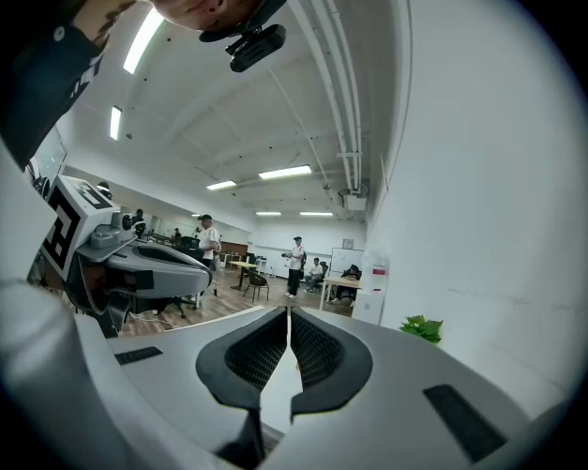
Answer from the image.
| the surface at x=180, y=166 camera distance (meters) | 3.54 |
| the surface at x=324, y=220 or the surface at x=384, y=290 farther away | surface at x=324, y=220 |
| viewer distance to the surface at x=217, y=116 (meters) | 2.14 |
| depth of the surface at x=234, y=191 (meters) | 4.78 |
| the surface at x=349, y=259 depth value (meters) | 4.50 |
